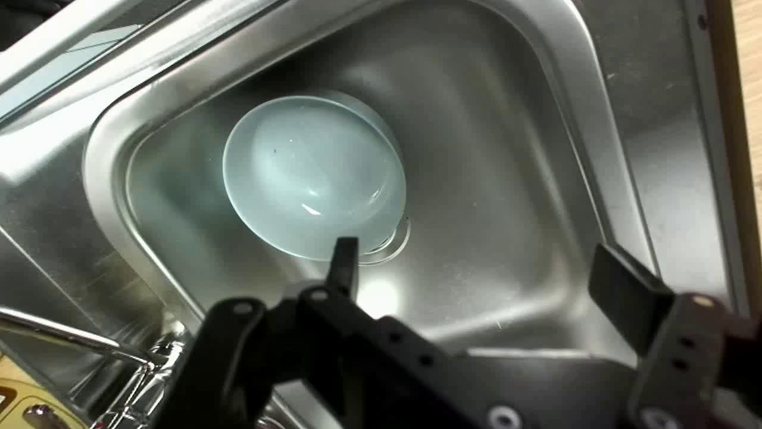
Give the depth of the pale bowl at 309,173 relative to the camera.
I'd estimate 47.5cm.
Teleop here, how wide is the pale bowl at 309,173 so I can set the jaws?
Maybe 18.1cm.
